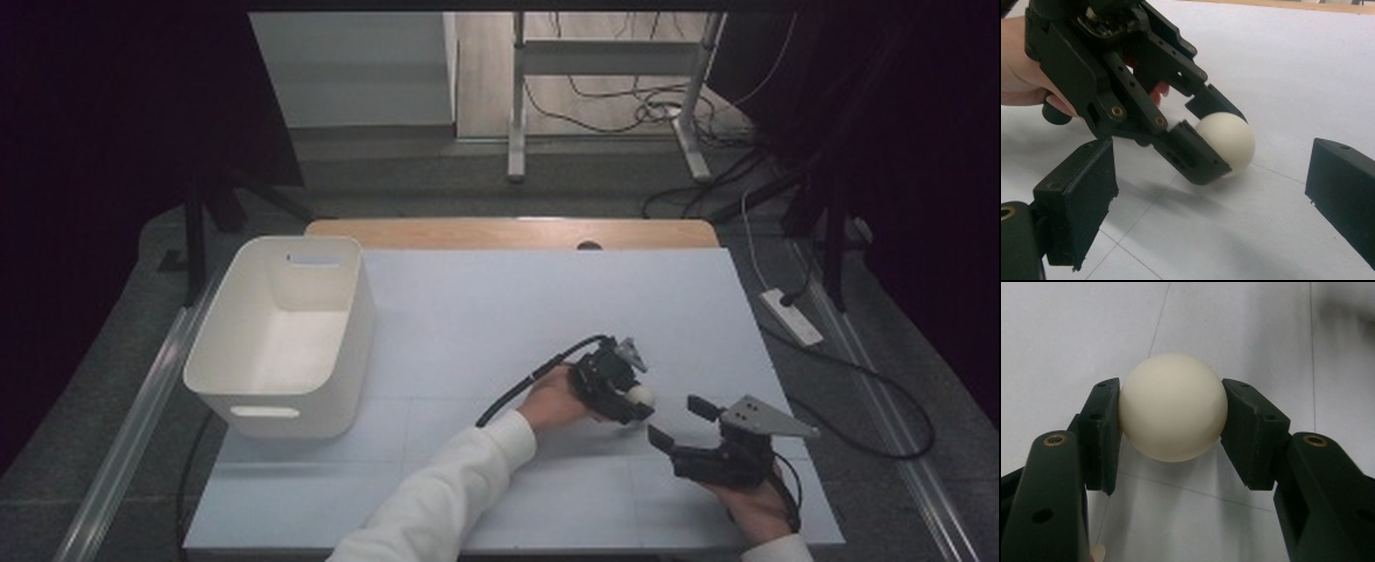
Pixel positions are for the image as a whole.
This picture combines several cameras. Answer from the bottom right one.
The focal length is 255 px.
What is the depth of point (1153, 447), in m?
0.08
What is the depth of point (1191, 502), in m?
0.11
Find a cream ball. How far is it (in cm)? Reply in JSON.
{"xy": [1173, 406], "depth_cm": 7.0}
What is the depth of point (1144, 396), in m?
0.07
